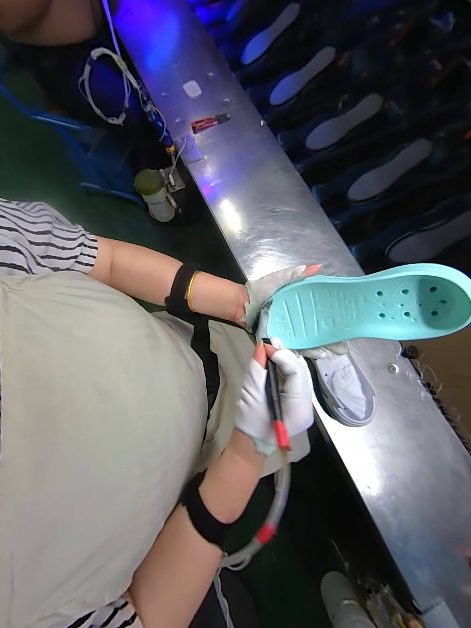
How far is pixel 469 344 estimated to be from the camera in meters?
0.360

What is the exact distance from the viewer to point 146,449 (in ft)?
0.640

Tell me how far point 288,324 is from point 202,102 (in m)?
0.682

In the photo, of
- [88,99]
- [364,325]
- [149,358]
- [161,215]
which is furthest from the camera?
[161,215]

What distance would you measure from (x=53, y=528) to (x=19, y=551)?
0.015 m

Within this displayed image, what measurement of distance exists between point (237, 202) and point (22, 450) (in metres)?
0.547

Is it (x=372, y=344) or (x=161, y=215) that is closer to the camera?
(x=372, y=344)

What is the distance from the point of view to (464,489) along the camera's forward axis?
1.268 feet

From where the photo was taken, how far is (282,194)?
53.6 cm

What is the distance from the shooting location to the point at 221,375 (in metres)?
0.417

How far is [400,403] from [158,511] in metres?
0.439

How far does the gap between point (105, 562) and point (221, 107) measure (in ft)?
2.778

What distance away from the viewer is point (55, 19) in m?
0.681

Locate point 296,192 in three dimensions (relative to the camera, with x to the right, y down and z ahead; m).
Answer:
(0.144, -0.286, 0.536)

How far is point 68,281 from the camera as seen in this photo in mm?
204

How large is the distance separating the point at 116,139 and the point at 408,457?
1455mm

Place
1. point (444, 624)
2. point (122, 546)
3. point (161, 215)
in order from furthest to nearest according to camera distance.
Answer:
point (161, 215)
point (444, 624)
point (122, 546)

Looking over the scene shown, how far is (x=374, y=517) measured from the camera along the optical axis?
0.379 metres

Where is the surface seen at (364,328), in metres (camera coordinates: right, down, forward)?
(0.144, 0.017, 0.254)

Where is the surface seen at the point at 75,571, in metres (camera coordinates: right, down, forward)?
(-0.097, 0.156, 0.137)

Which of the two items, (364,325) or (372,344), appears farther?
(372,344)

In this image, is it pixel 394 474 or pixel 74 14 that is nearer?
pixel 394 474

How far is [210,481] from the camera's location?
0.240 m
